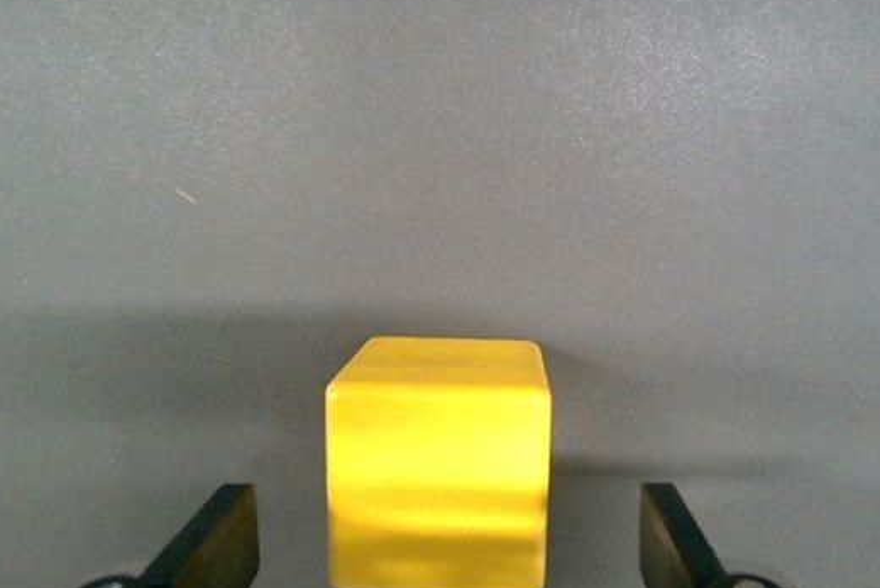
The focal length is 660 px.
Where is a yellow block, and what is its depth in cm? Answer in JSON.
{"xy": [437, 421], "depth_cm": 14.0}
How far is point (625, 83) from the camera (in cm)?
18.2
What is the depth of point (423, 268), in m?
0.189
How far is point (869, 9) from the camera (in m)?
0.179
